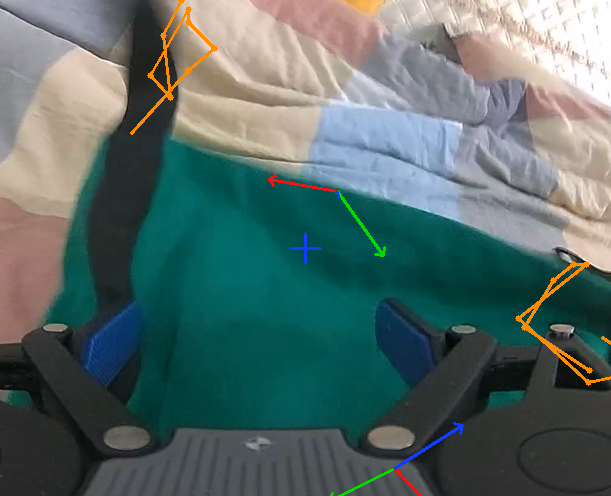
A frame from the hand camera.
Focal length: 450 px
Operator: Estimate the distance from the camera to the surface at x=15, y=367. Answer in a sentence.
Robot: The estimated depth of the surface at x=15, y=367 from the camera is 8.2 cm.
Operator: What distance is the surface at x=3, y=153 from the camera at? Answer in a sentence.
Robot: Seen from the camera, the surface at x=3, y=153 lies at a depth of 29.5 cm.
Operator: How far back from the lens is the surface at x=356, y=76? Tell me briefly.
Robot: The surface at x=356, y=76 sits 47.2 cm from the camera.
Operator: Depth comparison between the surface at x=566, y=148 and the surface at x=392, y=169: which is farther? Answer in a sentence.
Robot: Ranking the surface at x=566, y=148 and the surface at x=392, y=169 by depth, the farther comes out as the surface at x=566, y=148.
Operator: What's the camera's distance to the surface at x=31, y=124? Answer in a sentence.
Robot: The camera sees the surface at x=31, y=124 at a depth of 30.9 cm.
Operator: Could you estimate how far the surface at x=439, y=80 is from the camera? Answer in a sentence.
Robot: Judging by eye, the surface at x=439, y=80 is 47.8 cm from the camera.
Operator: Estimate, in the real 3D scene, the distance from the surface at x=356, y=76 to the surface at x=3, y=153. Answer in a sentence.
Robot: Taking depth into account, the surface at x=356, y=76 and the surface at x=3, y=153 are 36.8 cm apart.
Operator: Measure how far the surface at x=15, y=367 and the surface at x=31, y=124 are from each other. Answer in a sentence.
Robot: The real-world distance between the surface at x=15, y=367 and the surface at x=31, y=124 is approximately 30.7 cm.
